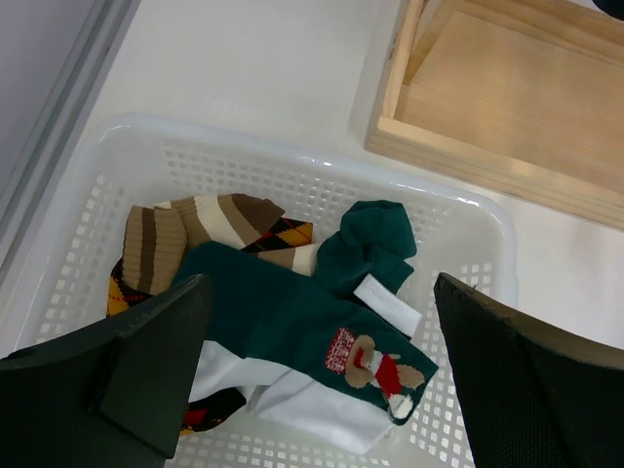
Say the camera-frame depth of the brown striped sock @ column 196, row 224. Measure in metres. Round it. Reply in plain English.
From the lens, the brown striped sock @ column 196, row 224 is about 0.34 metres away.
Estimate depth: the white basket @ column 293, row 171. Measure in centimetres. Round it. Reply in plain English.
The z-distance from the camera to the white basket @ column 293, row 171 is 31 centimetres.
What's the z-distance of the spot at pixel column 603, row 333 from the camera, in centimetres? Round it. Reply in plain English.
The spot at pixel column 603, row 333 has a depth from the camera of 41 centimetres.
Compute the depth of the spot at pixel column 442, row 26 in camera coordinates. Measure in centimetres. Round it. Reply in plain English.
Looking through the camera, the spot at pixel column 442, row 26 is about 36 centimetres away.
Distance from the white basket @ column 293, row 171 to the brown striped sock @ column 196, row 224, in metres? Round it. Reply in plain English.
Straight-line distance, the brown striped sock @ column 196, row 224 to the white basket @ column 293, row 171: 0.10 metres.
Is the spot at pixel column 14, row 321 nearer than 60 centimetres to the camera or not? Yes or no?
yes
